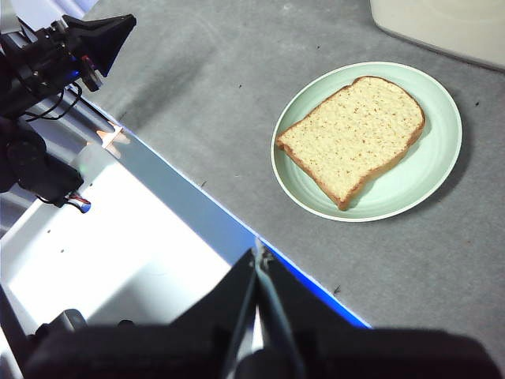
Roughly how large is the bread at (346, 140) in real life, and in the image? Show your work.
Physical size: about 13.8 cm
Edge pixels: (309, 175), (403, 90)
Apparent size = sqrt((403 - 309)^2 + (175 - 90)^2) = 127 px
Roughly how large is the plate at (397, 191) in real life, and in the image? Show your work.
Physical size: about 19.5 cm
Edge pixels: (280, 185), (452, 99)
Apparent size = sqrt((452 - 280)^2 + (185 - 99)^2) = 192 px
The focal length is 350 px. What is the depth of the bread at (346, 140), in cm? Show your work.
Depth = focal length * physical size / apparent size = 350 * 13.8 / 127 = 38.0 cm
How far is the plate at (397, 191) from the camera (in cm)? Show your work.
Depth = focal length * physical size / apparent size = 350 * 19.5 / 192 = 35.5 cm
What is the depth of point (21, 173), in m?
0.441
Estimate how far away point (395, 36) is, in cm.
44.6
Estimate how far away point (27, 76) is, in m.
0.384
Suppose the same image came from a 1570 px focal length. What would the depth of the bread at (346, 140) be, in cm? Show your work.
Depth = focal length * physical size / apparent size = 1570 * 13.8 / 127 = 170.6 cm
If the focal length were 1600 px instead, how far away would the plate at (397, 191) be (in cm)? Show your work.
Depth = focal length * physical size / apparent size = 1600 * 19.5 / 192 = 162.5 cm
